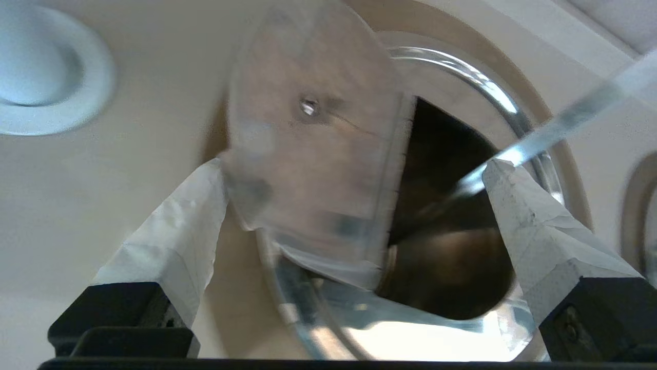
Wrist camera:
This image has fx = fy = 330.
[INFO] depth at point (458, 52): 24.6 centimeters
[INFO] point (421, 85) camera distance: 23.3 centimeters
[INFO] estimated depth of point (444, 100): 23.8 centimeters
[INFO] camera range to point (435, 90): 23.6 centimeters
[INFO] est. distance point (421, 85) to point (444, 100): 2.1 centimeters
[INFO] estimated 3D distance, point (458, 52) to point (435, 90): 3.9 centimeters
